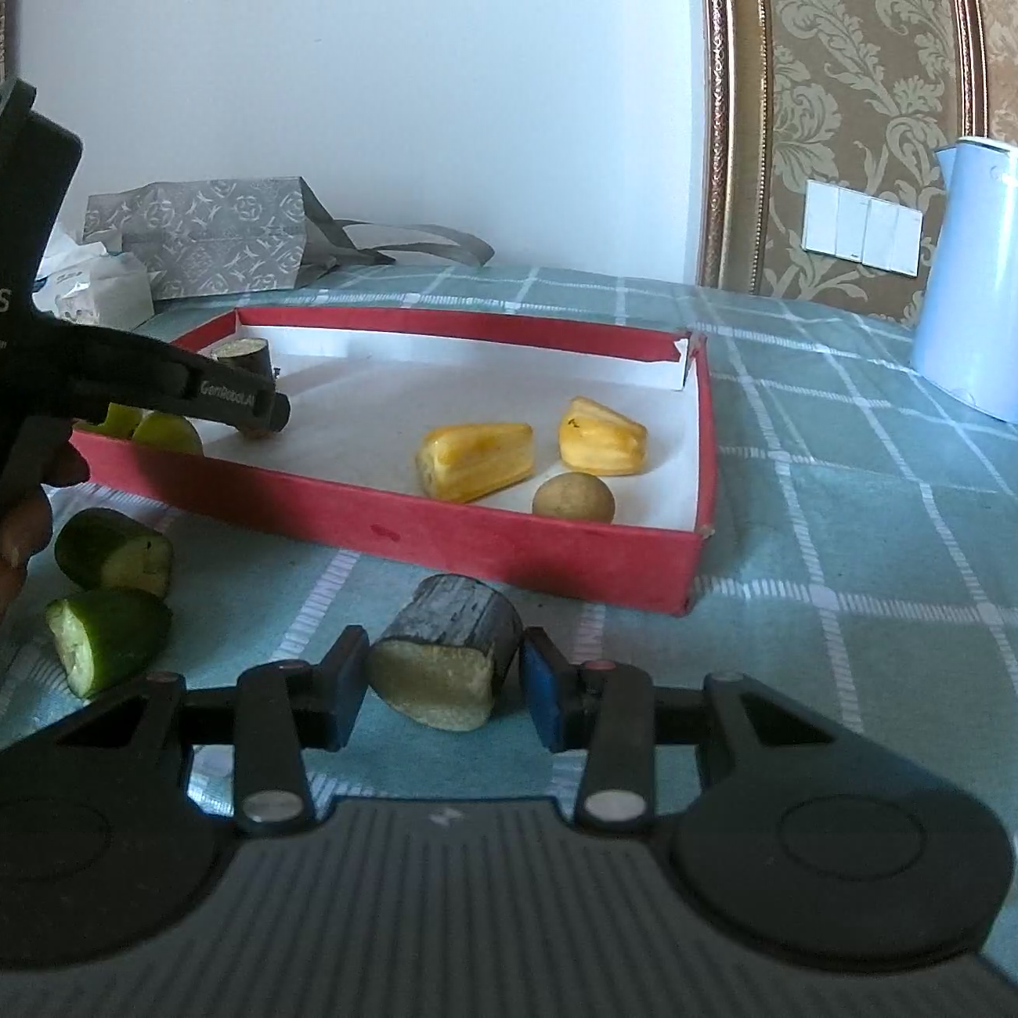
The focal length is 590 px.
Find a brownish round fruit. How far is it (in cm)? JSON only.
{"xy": [568, 496], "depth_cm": 20.0}
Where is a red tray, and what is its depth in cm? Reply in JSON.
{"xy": [615, 563], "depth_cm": 17.6}
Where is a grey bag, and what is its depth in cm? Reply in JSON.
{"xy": [207, 238], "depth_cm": 53.3}
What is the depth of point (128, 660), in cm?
15.8
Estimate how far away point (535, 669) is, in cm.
11.5
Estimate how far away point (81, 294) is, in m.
0.44
